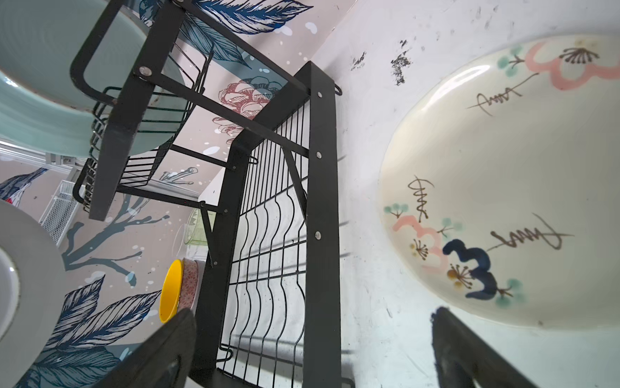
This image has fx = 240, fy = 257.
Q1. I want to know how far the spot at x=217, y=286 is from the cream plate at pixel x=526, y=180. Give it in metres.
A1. 0.456 metres

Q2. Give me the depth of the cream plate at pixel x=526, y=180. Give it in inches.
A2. 6.6 inches

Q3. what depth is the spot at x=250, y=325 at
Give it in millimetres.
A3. 395 millimetres

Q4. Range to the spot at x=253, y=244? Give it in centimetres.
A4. 43.6 centimetres

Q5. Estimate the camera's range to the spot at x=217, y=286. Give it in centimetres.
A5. 44.3 centimetres

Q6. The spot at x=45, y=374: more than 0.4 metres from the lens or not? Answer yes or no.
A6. yes

